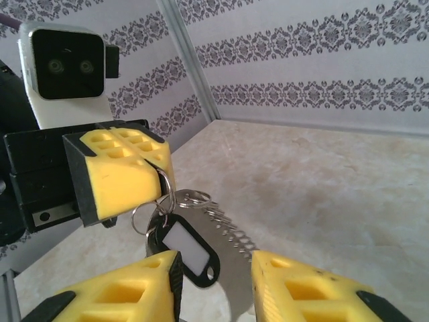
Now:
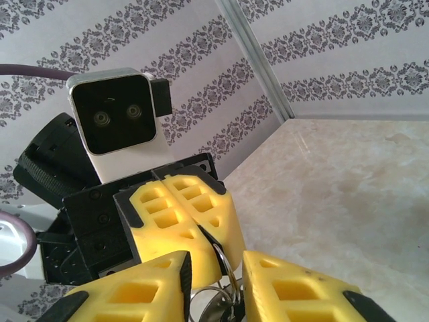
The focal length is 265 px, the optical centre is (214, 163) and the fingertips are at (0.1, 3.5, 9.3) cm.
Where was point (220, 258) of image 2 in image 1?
[163, 178]
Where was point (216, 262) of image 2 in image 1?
[158, 181]
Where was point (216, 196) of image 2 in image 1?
[157, 143]
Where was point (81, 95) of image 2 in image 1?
[39, 40]
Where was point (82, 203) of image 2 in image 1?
[25, 142]
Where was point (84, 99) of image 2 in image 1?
[42, 44]
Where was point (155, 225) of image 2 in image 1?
[107, 156]
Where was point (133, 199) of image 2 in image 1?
[83, 139]
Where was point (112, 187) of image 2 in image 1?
[56, 132]
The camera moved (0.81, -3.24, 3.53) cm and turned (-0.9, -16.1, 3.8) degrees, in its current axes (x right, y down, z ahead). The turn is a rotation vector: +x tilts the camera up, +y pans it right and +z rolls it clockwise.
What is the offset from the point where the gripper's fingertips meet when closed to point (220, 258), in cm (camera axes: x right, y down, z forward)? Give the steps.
Match in image 1: (163, 178)
Lens distortion: small
With the camera's turn undone = (163, 178) rotated by (0.9, 16.1, -3.8) degrees = (239, 174)
Disparity in y = 174 − 258 = -84 px
Pixels from centre = 174 − 163 = 11 px
Depth = (focal length × move down − pixels from centre × move ahead) ÷ disparity = (265 × (-3.24) − 11 × 3.53) ÷ (-84) = (-858.6 − 38.83) ÷ (-84) = -897.43 ÷ (-84) = 10.7 cm
Right of the camera = (x − centre x) × depth ÷ focal length = (220 − 214) × 10.7 ÷ 265 = 0.2 cm
Down from the camera = (y − centre y) × depth ÷ focal length = (258 − 163) × 10.7 ÷ 265 = 3.8 cm
Offset = (right, down, depth) − fingertips = (0.2, 3.8, 10.7) − (0.1, 3.5, 9.3) = (0.1, 0.3, 1.4) cm
Would the fingertips close on that exact spot? maybe
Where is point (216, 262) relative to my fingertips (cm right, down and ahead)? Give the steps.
Match in image 1: (158, 181)
Lens distortion: small
With the camera's turn undone = (158, 181) rotated by (0.9, 16.1, -3.8) degrees = (234, 178)
Disparity in y = 178 − 262 = -84 px
Pixels from centre = 178 − 163 = 15 px
Depth = (focal length × move down − pixels from centre × move ahead) ÷ disparity = (265 × (-3.24) − 15 × 3.53) ÷ (-84) = (-858.6 − 52.95) ÷ (-84) = -911.55 ÷ (-84) = 10.9 cm
Right of the camera = (x − centre x) × depth ÷ focal length = (216 − 214) × 10.9 ÷ 265 = 0.1 cm
Down from the camera = (y − centre y) × depth ÷ focal length = (262 − 163) × 10.9 ÷ 265 = 4.1 cm
Offset = (right, down, depth) − fingertips = (0.1, 4.1, 10.9) − (0.1, 3.5, 9.3) = (0.0, 0.6, 1.6) cm
Would the fingertips close on that exact spot? maybe
